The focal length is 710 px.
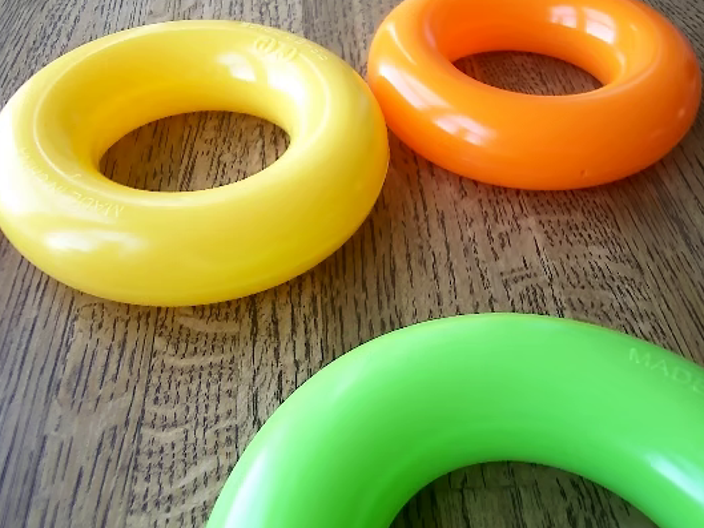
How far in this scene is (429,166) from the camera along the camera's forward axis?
0.605 feet

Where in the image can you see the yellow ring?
(186, 158)

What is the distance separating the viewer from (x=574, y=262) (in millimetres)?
164

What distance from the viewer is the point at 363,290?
0.512 feet

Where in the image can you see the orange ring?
(536, 75)

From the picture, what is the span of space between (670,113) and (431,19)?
0.067 meters

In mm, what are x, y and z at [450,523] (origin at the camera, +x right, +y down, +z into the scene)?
(17, 44, 122)

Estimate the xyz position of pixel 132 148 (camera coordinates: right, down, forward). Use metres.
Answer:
(-0.059, -0.031, 0.186)

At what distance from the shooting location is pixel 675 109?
0.573ft

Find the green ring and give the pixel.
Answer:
(491, 440)

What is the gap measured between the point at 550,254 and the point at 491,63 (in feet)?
0.254

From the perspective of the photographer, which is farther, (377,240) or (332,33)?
(332,33)

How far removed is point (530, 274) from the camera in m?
0.161

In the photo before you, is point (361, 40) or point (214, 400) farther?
point (361, 40)

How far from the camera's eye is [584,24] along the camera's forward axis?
0.202 meters

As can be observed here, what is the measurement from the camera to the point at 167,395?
5.36 inches

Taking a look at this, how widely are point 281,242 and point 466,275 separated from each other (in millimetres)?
45

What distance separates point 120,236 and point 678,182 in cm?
13.9

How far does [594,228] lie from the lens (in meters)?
0.172
